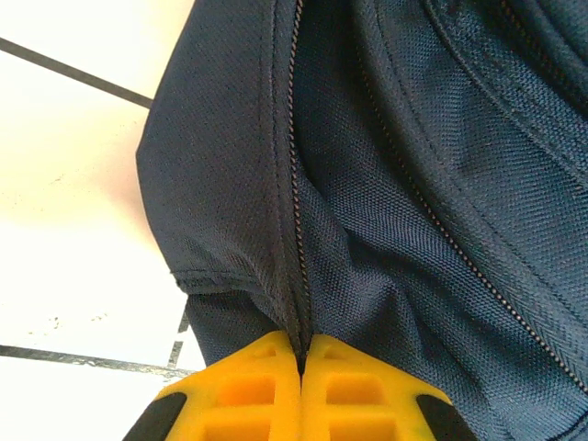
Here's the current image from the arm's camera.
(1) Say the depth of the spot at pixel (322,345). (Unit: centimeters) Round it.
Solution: It's roughly 8 centimeters from the lens.
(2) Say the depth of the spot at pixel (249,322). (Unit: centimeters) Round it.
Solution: It's roughly 11 centimeters from the lens.
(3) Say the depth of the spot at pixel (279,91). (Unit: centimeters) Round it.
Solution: It's roughly 9 centimeters from the lens.
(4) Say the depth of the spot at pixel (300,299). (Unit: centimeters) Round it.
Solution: It's roughly 9 centimeters from the lens.
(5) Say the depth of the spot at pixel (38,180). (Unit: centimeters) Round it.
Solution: It's roughly 13 centimeters from the lens.
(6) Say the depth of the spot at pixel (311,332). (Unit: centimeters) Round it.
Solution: It's roughly 9 centimeters from the lens.
